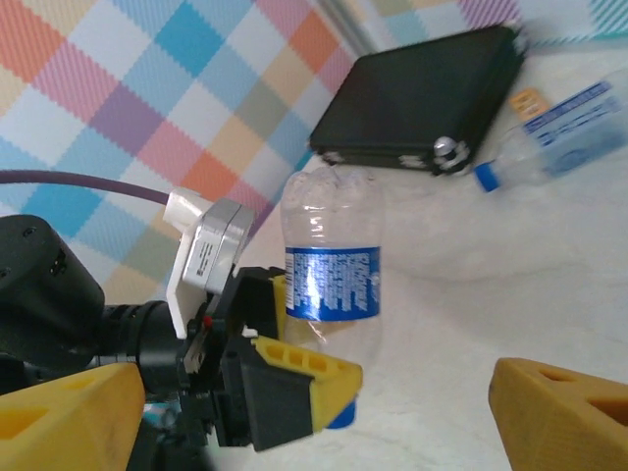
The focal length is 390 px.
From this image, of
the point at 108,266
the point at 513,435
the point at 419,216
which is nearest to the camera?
the point at 513,435

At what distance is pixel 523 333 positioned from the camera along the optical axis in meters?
0.352

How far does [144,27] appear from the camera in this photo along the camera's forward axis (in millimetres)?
610

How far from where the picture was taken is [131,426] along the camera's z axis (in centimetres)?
8.8

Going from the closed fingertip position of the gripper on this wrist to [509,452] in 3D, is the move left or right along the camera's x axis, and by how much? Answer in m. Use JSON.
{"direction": "right", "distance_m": 0.044}

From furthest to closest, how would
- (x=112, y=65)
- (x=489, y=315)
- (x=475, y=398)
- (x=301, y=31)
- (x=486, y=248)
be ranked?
(x=301, y=31), (x=112, y=65), (x=486, y=248), (x=489, y=315), (x=475, y=398)

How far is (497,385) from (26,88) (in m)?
0.700

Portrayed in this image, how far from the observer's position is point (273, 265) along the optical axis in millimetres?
668

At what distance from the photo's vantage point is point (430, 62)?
1.797 ft

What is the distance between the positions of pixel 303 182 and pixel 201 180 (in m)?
0.549

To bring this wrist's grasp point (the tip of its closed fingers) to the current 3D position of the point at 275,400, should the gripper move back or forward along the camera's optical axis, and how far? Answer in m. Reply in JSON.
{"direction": "forward", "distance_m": 0.101}

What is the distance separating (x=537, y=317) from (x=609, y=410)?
0.323 meters

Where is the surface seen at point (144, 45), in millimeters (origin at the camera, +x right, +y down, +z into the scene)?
(-266, -309, 617)

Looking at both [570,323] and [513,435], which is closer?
[513,435]

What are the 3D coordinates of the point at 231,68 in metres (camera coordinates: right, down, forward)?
(-0.142, -0.307, 0.697)

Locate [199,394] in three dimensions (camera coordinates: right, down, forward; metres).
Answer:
(-0.057, 0.083, 0.201)

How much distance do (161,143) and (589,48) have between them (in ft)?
2.125

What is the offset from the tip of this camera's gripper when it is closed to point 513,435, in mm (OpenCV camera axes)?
(44, 9, -9)

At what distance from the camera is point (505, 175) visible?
1.367 ft

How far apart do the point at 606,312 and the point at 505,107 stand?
29.6 centimetres

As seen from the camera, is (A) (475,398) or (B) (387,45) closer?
(A) (475,398)

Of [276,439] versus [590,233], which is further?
[590,233]

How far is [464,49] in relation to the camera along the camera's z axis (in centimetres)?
51.1

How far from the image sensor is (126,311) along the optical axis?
0.246 metres

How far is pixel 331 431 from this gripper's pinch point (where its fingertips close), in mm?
381

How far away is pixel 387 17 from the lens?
2.306 ft

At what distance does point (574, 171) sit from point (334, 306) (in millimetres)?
338
